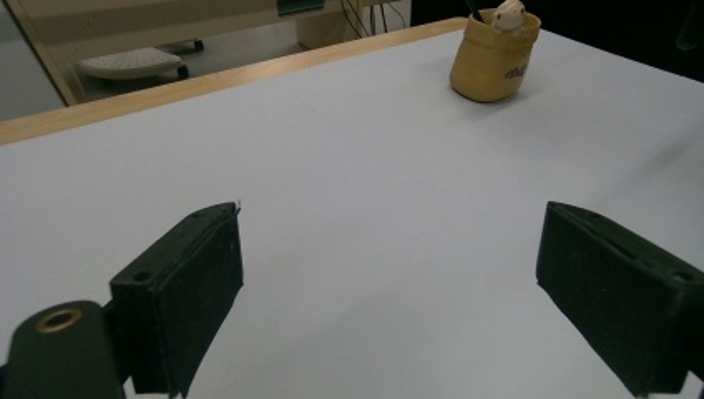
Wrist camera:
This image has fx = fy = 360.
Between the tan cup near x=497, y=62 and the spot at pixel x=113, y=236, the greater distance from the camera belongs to the tan cup near x=497, y=62.
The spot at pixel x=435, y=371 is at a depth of 0.19 meters.
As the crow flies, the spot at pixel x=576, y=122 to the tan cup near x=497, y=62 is 0.11 meters.
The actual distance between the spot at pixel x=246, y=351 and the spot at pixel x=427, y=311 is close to 0.11 meters.
